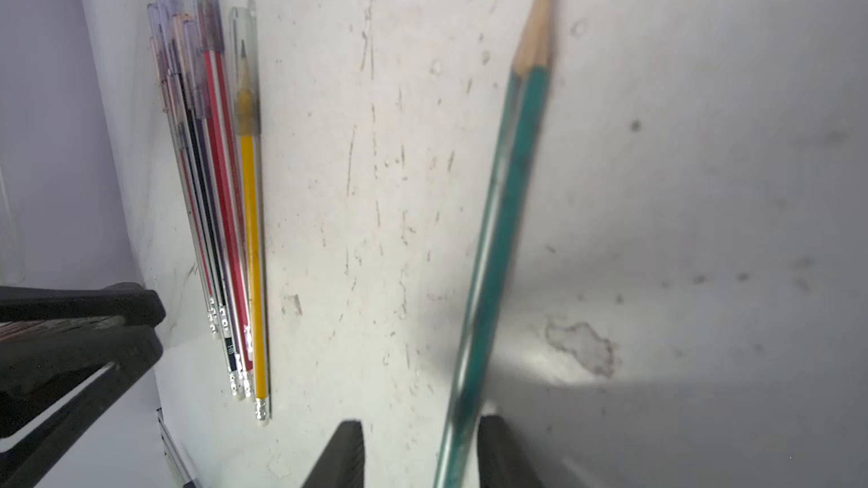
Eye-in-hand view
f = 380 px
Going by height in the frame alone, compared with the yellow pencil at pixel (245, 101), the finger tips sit lower.
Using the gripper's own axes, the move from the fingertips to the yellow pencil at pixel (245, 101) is 76mm to the left, 58mm up and 106mm forward.
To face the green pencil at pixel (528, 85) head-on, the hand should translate 21mm to the right and 77mm up.
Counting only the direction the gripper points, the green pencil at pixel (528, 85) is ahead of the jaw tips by 14mm.
